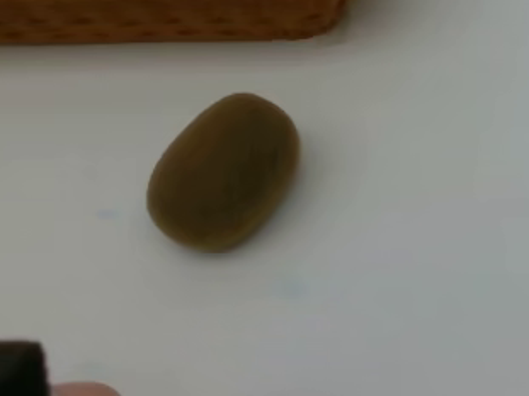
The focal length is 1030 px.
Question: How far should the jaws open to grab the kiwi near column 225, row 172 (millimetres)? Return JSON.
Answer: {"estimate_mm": 78}

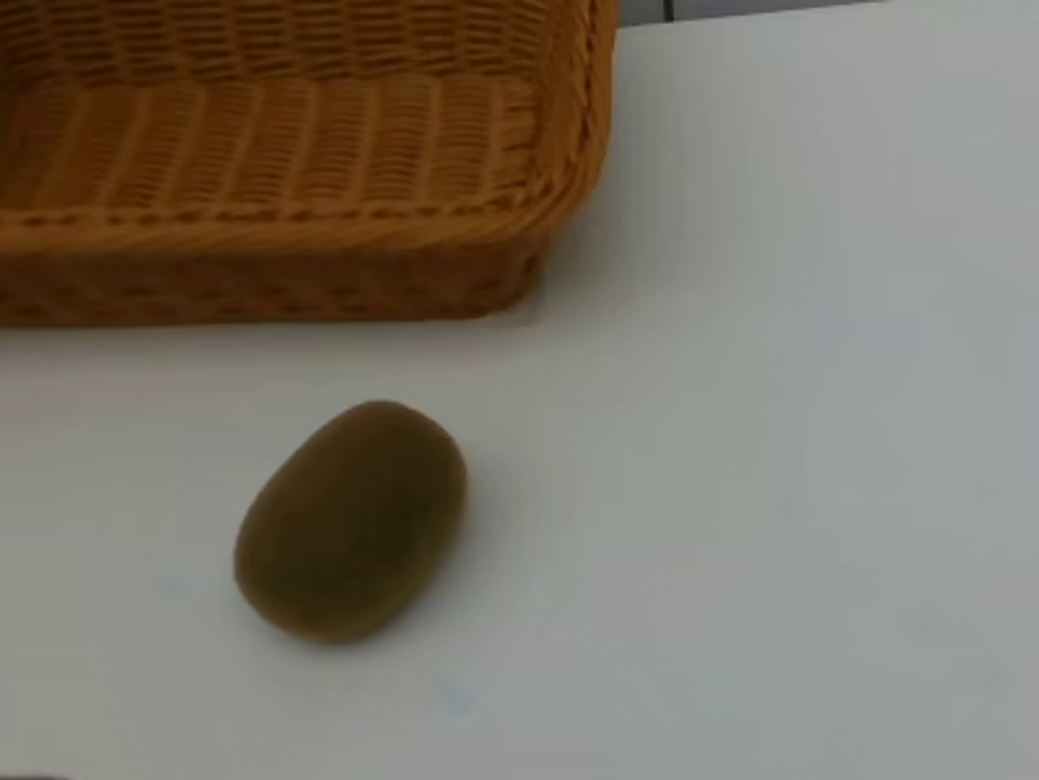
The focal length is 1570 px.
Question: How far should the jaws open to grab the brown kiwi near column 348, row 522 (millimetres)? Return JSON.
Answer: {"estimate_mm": 80}

